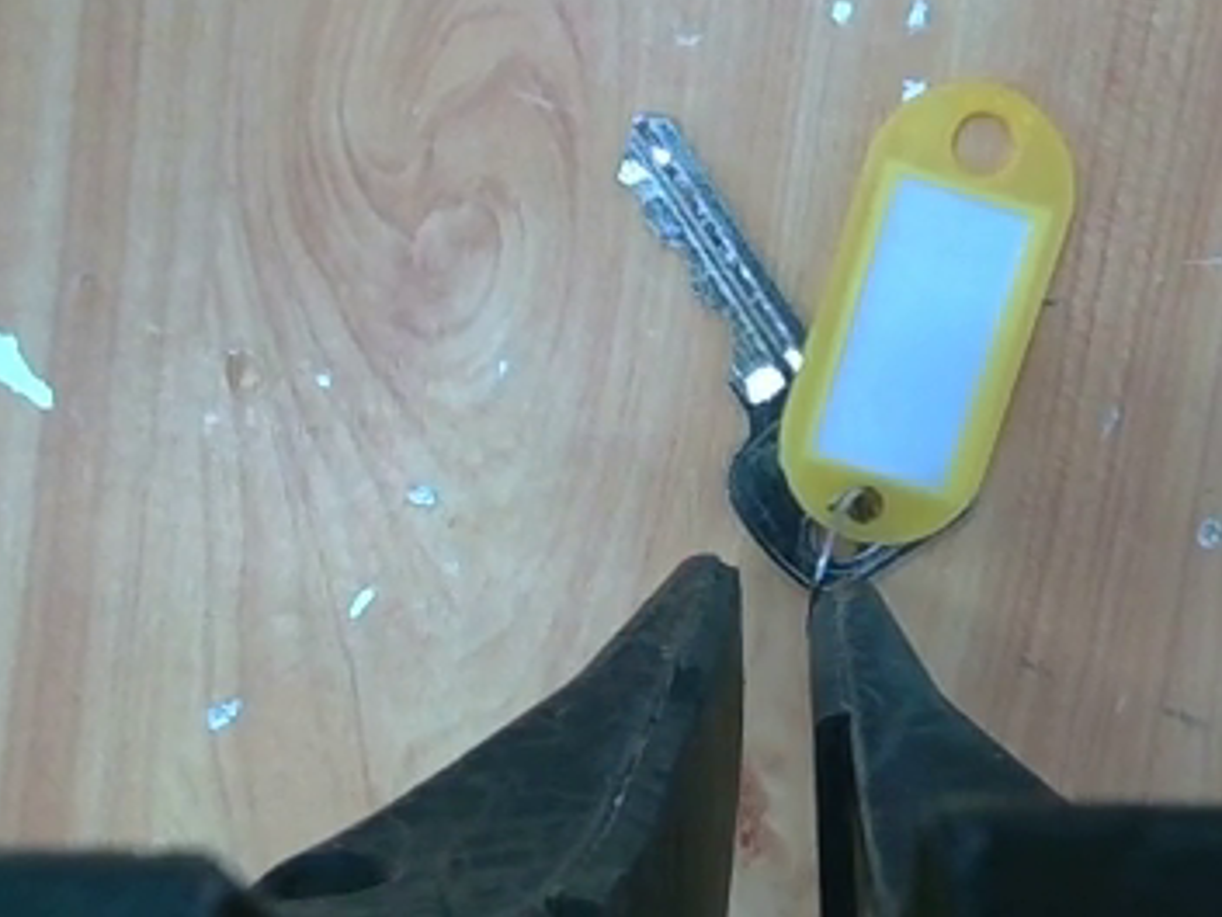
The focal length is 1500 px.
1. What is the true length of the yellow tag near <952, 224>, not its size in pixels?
49 mm
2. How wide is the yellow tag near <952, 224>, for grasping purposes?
21 mm
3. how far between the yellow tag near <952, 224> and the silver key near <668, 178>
30 mm
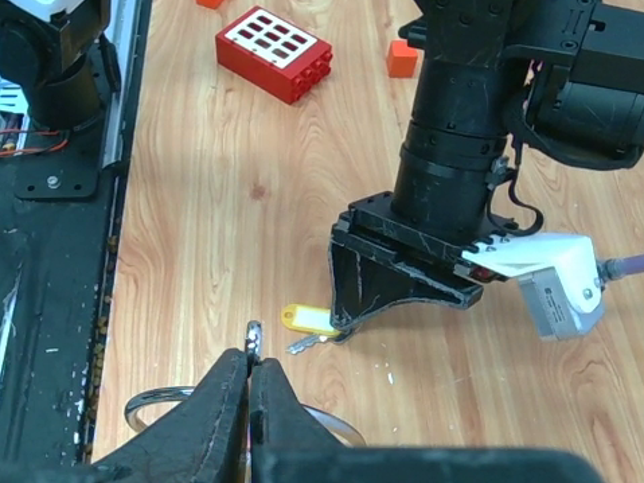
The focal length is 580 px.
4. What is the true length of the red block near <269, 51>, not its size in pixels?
106 mm
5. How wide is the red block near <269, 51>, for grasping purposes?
69 mm
